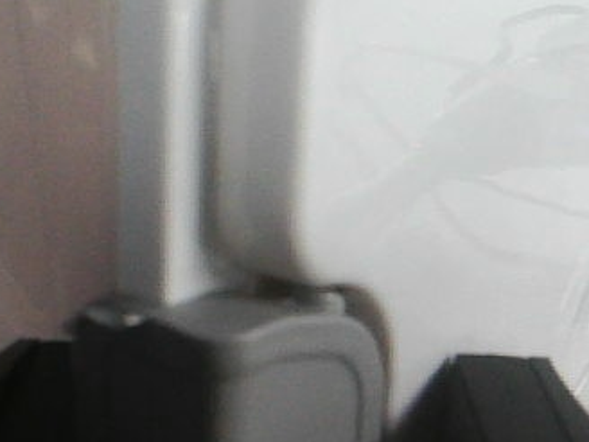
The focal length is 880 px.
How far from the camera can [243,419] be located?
8.7cm

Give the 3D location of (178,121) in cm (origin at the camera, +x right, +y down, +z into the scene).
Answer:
(-1.2, -1.0, 9.2)

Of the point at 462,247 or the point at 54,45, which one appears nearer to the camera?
the point at 54,45

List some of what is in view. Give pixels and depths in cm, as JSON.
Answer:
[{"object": "white bin", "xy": [485, 96], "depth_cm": 11.6}]

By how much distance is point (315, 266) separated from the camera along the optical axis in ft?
0.32

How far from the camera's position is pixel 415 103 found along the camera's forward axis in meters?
0.10

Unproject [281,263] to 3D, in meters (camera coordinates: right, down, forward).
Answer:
(-0.001, 0.005, 0.098)

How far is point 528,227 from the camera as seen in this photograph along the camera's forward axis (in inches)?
5.40

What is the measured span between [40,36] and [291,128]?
30 mm

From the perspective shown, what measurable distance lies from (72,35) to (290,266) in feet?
0.11

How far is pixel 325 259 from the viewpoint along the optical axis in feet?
0.33

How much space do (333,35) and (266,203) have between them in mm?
19

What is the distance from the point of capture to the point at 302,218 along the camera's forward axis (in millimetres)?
95

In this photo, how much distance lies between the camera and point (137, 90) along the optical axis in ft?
0.30

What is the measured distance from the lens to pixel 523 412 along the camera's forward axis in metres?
0.10

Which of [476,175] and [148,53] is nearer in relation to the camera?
[148,53]

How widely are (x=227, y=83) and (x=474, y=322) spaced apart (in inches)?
2.26
